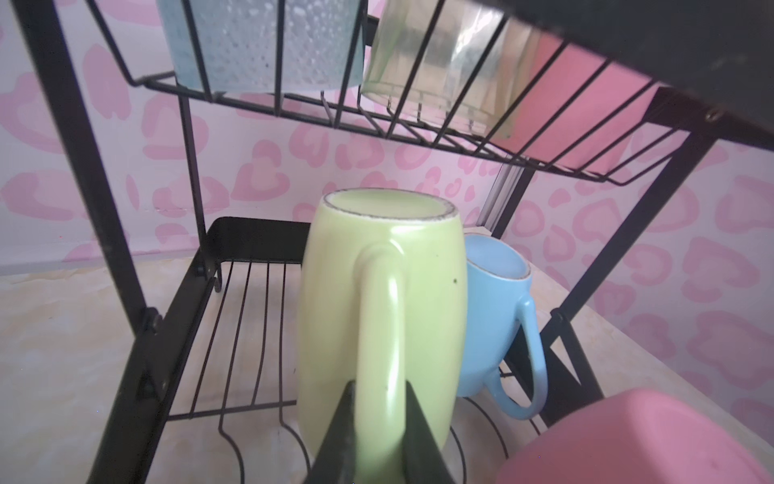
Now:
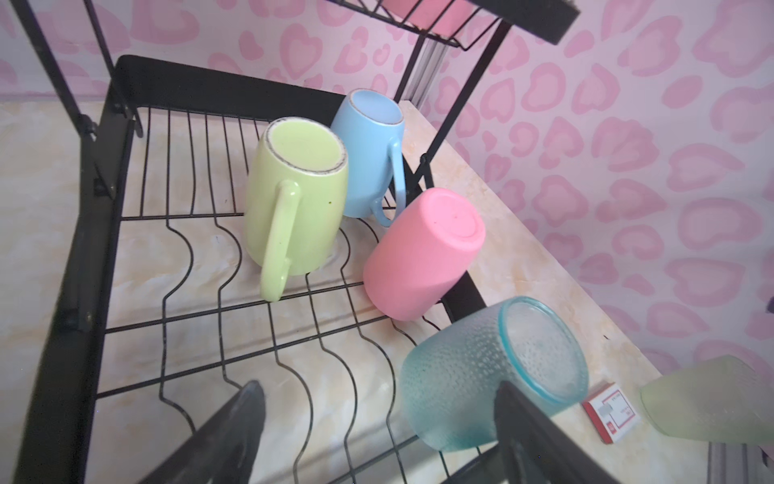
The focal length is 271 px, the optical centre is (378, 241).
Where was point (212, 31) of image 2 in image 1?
[301, 185]
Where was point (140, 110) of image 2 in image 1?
[223, 265]
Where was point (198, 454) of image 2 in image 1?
on the gripper
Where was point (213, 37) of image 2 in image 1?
[301, 190]
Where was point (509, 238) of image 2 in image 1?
hidden
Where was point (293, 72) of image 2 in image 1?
hidden
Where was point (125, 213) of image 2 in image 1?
[174, 406]
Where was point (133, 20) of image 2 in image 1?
[236, 184]
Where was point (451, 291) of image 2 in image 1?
out of view
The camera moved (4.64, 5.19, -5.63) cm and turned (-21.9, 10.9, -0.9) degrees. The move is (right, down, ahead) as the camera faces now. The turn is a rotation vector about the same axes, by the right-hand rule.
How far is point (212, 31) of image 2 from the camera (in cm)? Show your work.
In image 1: (301, 185)
Lens distortion: small, but non-square pixels can throw off triangulation
Depth by eye ≈ 35.2 cm
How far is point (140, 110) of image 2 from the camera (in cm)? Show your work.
In image 1: (223, 265)
Lens distortion: small, but non-square pixels can throw off triangulation
Depth by eye ≈ 29.6 cm
